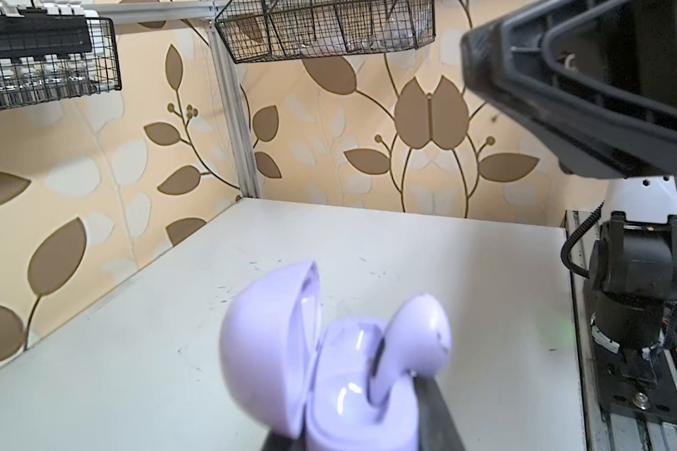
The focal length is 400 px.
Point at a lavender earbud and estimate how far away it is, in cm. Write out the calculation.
Pixel: (418, 333)
Opposite edges: (381, 342), (445, 364)
Apparent size = √((445 - 381)² + (364 - 342)²) = 68 px
Real size ≈ 1.3 cm
Depth = focal length × real size / apparent size = 400 × 1.3 / 68 = 7.6 cm
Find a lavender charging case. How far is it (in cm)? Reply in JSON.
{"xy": [294, 373], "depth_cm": 6.8}
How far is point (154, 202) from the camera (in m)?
0.78
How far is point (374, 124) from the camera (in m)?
0.85
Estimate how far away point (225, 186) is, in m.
0.96
